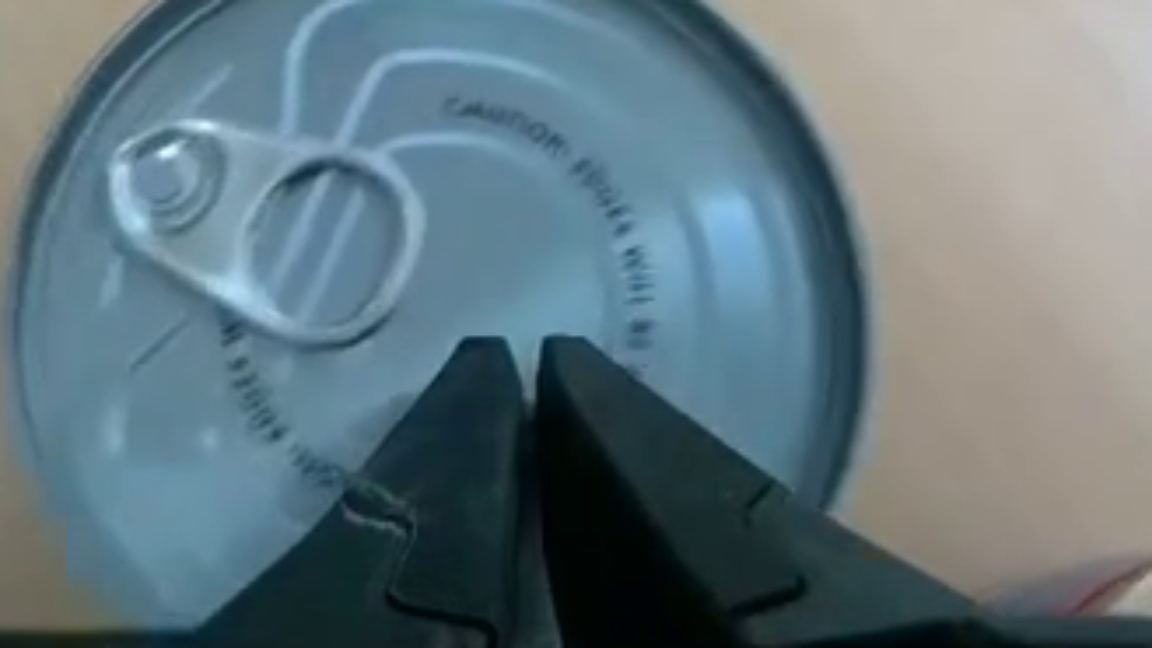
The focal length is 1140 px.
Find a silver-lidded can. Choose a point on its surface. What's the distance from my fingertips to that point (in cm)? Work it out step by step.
Where the fingertips would meet: at (537, 396), depth ≈ 10.9 cm
Silver-lidded can: at (442, 295), depth ≈ 11.7 cm
Forward = object depth - fingertip depth = 11.7 - 10.9 = 0.8 cm
Right of the fingertips ≈ -0.9 cm
Down from the fingertips ≈ -0.9 cm
Straight-line distance = √(forward² + right² + down²) = √(0.8² + (-0.9)² + (-0.9)²) = 1.5 cm
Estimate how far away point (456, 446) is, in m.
0.080
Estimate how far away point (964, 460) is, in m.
0.139
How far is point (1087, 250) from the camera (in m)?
0.149
